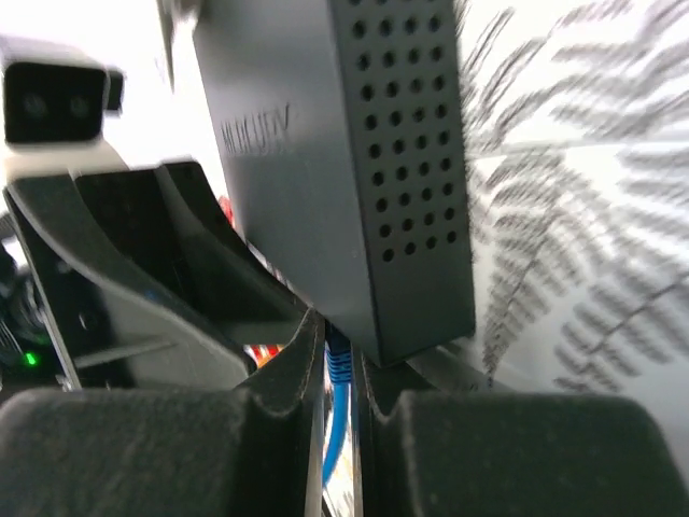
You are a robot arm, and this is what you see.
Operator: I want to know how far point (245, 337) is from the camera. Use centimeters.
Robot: It's roughly 19.9 cm from the lens.
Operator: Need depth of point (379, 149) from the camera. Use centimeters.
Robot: Somewhere near 7.5 cm.
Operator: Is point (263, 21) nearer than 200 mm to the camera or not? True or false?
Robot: true
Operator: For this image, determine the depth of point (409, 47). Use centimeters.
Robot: Maybe 7.2 cm.
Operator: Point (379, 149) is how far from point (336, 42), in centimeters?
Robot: Somewhere around 1.9 cm.
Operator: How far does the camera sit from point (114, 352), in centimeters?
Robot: About 16.6 cm.
